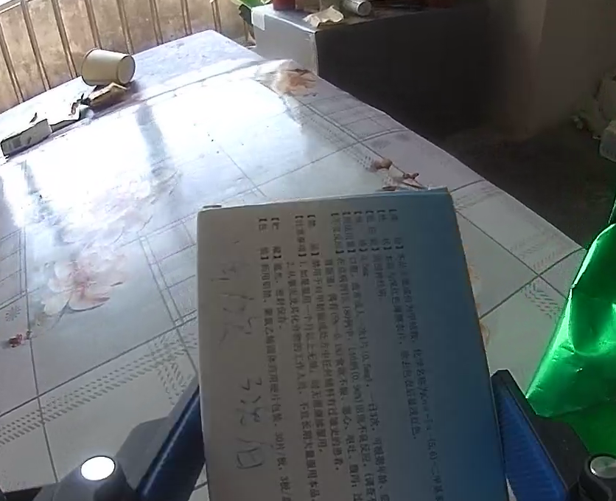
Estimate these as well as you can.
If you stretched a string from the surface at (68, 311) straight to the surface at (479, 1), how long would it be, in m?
1.234
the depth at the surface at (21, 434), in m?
0.213
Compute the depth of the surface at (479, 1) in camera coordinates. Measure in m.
1.057
